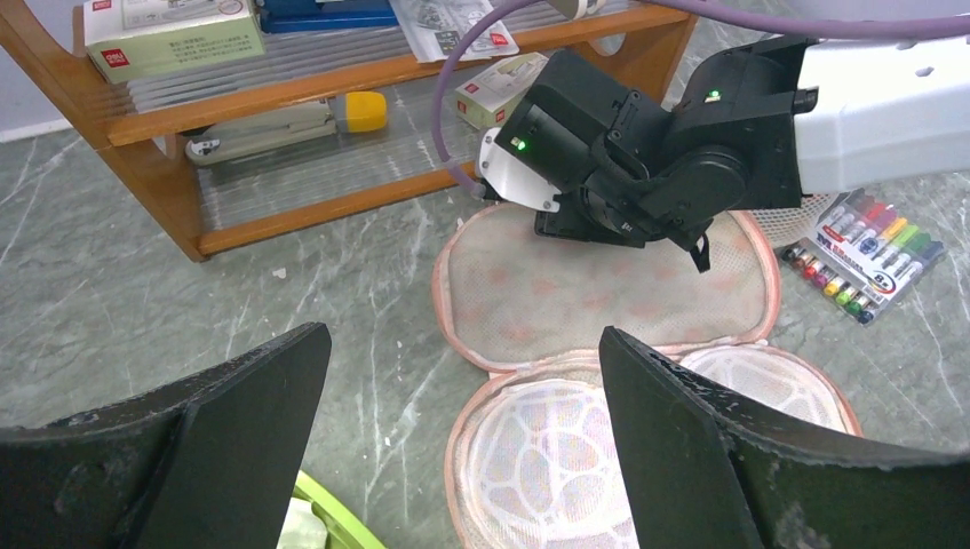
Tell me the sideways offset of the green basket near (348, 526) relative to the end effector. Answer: 73mm to the left.
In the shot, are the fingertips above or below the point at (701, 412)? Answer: Above.
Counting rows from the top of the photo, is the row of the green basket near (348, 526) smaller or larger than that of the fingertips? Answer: Larger.
